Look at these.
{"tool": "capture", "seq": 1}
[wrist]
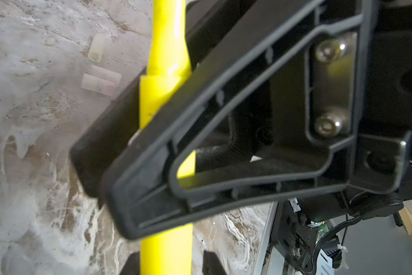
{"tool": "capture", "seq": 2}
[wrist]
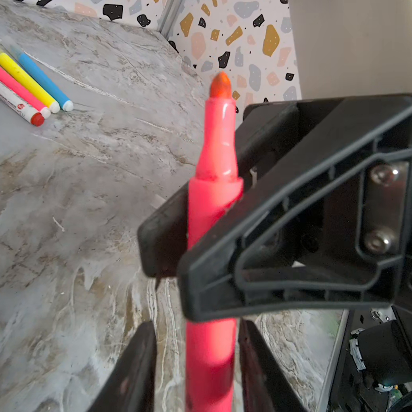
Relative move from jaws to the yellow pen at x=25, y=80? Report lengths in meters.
0.217 m to the left, then 0.048 m up, then 0.303 m forward.
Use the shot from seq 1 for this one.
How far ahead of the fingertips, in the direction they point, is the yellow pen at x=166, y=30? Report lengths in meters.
0.005 m.
